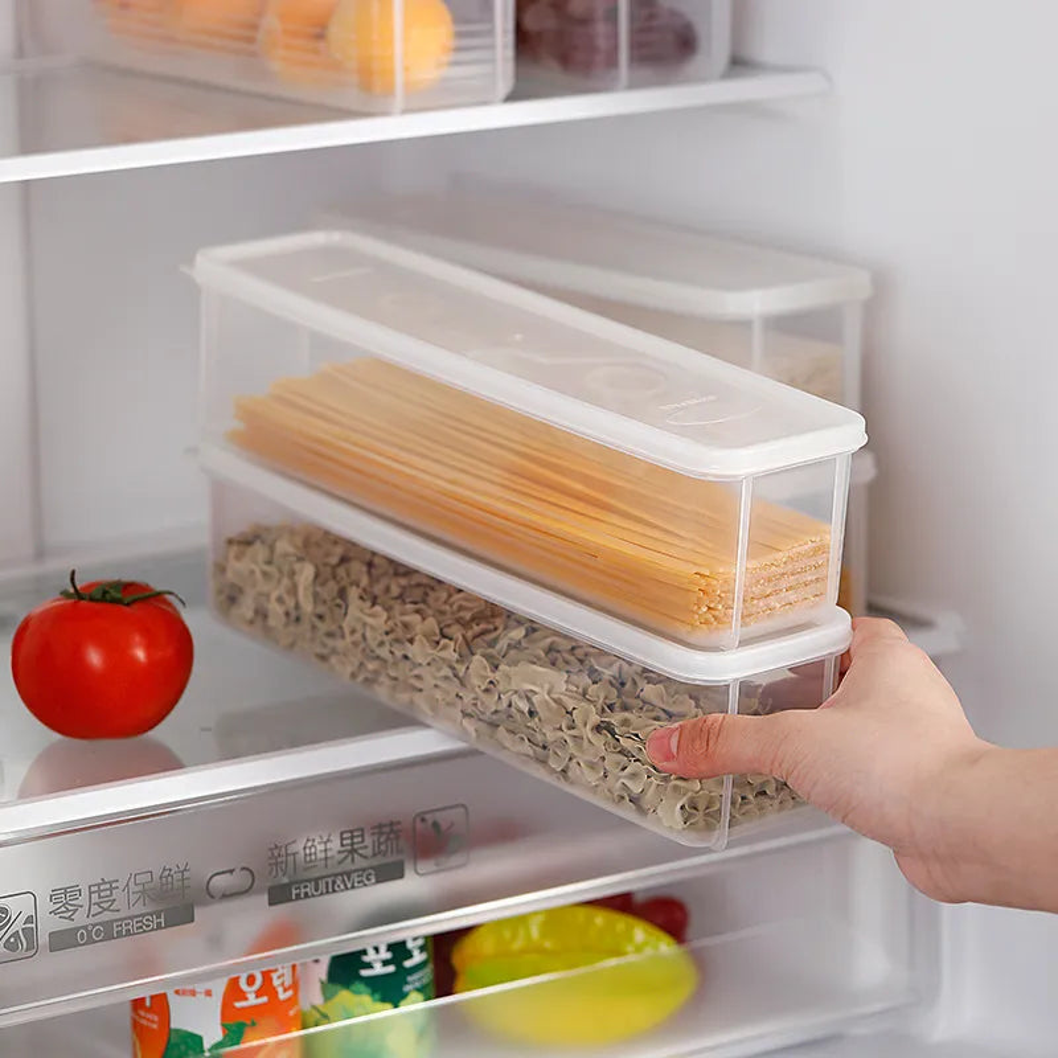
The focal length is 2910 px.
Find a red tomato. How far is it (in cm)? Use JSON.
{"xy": [102, 660], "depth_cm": 104.4}
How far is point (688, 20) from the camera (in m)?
1.158
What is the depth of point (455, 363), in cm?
103.6
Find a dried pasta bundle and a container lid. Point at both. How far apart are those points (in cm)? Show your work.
Dried pasta bundle: at (537, 496), depth ~ 100.8 cm
Container lid: at (533, 353), depth ~ 105.5 cm
Gap across the image ~ 5.2 cm
Depth gap = 105.5 - 100.8 = 4.7 cm
Total distance = sqrt(gap across the image**2 + depth gap**2) = sqrt(5.2**2 + 4.7**2) = 7.0 cm
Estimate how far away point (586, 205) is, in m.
1.281
